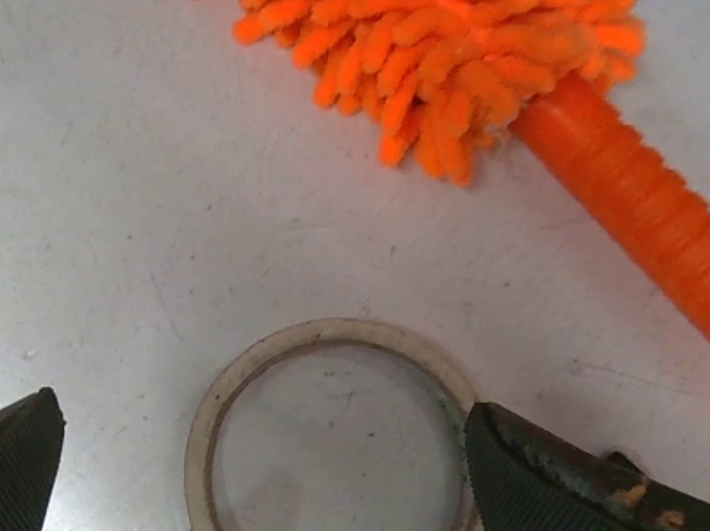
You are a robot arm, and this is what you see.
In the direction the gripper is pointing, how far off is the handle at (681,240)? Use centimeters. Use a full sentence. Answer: The remaining forward travel before the fingers are even with the handle at (681,240) is 5.8 cm.
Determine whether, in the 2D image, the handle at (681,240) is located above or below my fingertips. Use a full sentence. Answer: In the 2D image, the handle at (681,240) is above the fingertips.
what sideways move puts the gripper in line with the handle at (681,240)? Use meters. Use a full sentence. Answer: The lateral shift required before the jaws line up with the handle at (681,240) is 0.113 m to the right.
